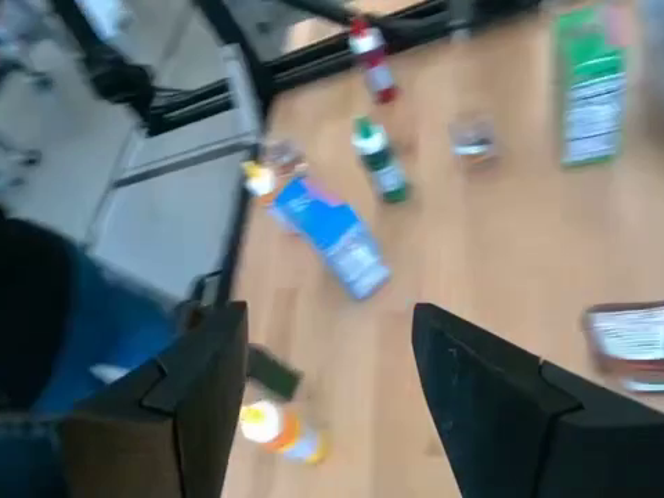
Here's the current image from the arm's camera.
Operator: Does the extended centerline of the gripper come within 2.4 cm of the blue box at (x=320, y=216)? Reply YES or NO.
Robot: NO
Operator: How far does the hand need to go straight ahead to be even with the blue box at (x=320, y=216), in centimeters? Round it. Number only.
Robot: 27
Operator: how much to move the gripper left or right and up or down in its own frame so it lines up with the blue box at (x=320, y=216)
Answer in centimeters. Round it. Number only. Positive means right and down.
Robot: 1, 6
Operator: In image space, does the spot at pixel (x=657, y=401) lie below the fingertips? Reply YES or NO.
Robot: YES
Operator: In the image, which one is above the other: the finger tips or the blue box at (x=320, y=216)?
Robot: the blue box at (x=320, y=216)
